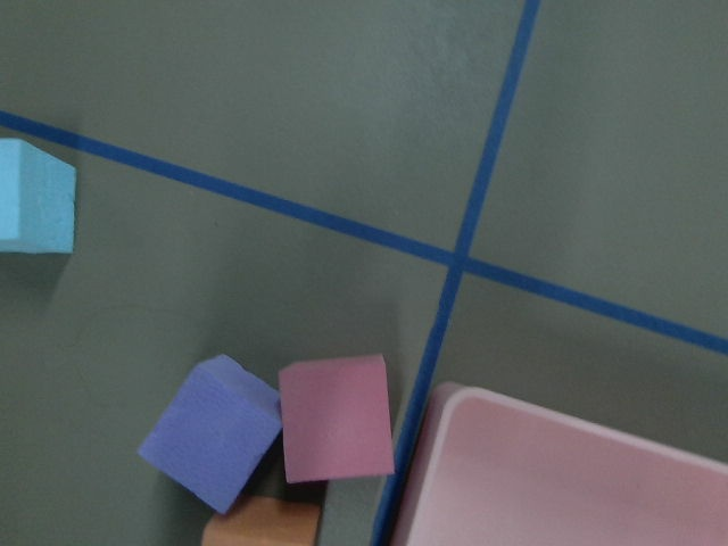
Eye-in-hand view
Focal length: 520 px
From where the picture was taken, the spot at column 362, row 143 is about thirty-six centimetres away.
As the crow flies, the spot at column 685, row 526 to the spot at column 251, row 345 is thirty-one centimetres.
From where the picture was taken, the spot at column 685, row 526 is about thirty-four centimetres away.
